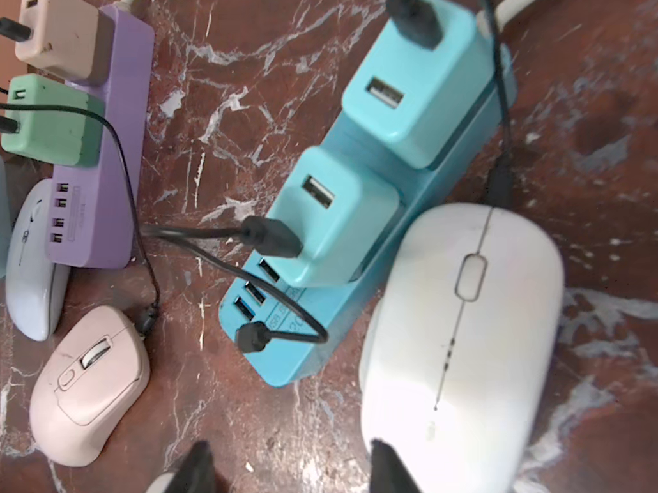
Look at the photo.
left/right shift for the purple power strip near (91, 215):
123 millimetres left
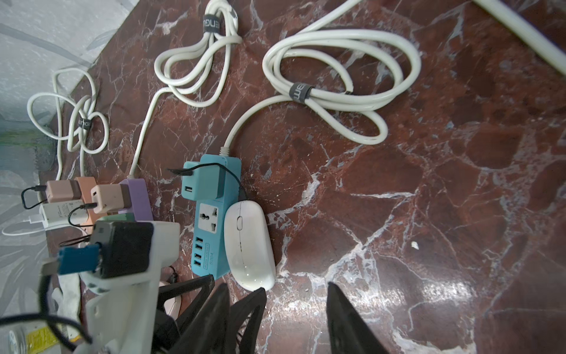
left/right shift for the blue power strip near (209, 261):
93 millimetres left
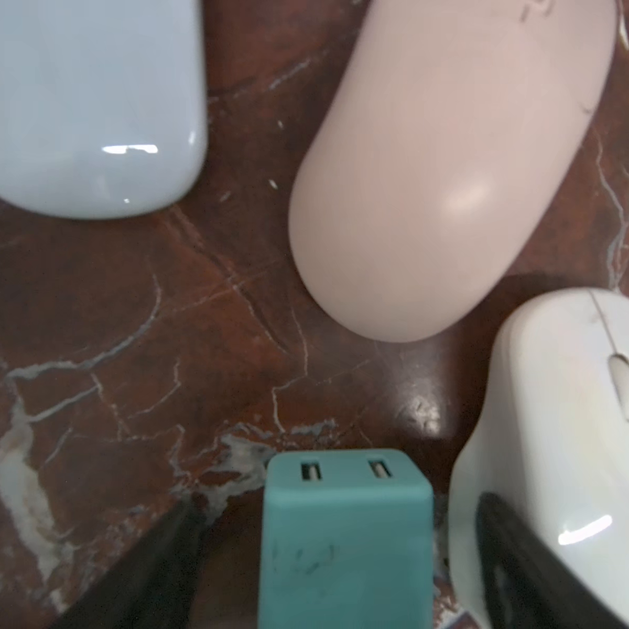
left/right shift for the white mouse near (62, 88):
57 millimetres left
